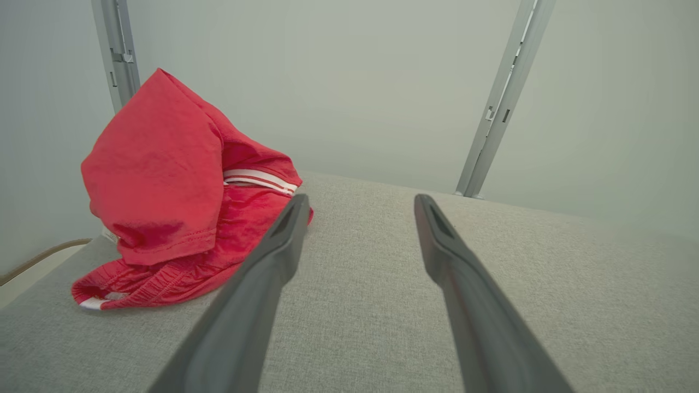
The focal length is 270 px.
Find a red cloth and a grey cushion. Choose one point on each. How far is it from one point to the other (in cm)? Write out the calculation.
Red cloth: pixel (190, 221), depth ≈ 22.9 cm
Grey cushion: pixel (596, 280), depth ≈ 32.5 cm
Offset across the image ≈ 46.2 cm
Depth offset = 32.5 − 22.9 = 9.6 cm
Straight-line distance = √(offset across the image² + depth offset²) = √(46.2² + 9.6²) = 47.2 cm
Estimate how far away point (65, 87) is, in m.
0.506
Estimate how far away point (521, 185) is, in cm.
79.0
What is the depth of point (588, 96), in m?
0.663
